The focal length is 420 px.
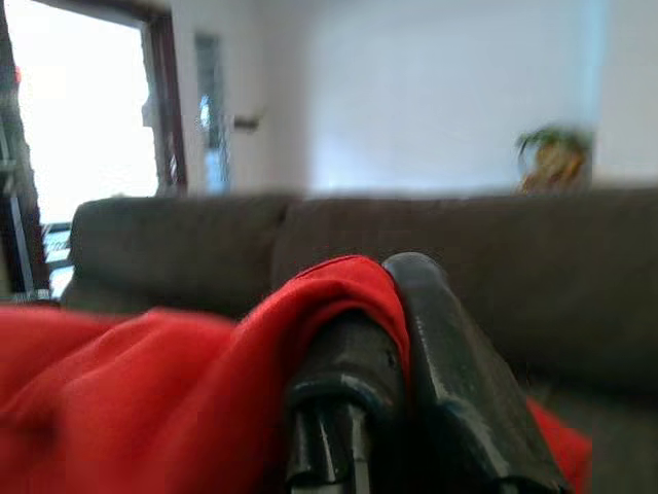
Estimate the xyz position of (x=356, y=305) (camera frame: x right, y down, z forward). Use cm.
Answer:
(0.5, 1.0, 6.3)

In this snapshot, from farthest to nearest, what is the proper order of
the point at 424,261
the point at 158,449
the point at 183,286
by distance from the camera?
the point at 183,286, the point at 424,261, the point at 158,449

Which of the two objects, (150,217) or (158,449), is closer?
(158,449)

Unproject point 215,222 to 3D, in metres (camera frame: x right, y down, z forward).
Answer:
(-0.213, -0.034, 0.794)

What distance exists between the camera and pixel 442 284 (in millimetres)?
75

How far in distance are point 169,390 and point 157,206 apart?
2.787 feet

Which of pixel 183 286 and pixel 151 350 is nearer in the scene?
pixel 151 350

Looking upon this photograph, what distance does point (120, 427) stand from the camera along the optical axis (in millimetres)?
70

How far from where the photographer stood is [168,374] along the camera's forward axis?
0.08 meters

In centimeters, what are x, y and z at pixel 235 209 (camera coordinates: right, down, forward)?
(-17.4, -6.0, 79.5)

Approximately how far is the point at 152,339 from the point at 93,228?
98.4 centimetres

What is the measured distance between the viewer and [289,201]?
0.78 meters

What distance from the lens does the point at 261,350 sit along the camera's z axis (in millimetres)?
63

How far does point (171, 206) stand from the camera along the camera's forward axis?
84.0 centimetres

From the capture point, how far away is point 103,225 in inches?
35.85

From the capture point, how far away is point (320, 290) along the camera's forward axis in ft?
0.20

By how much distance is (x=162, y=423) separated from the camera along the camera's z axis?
6.9 cm

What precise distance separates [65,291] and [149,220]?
32.5cm

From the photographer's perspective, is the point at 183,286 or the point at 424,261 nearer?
the point at 424,261

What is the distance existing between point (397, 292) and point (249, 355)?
0.03 metres

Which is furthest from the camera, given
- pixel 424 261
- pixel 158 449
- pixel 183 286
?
pixel 183 286

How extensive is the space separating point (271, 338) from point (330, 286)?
1.2 centimetres
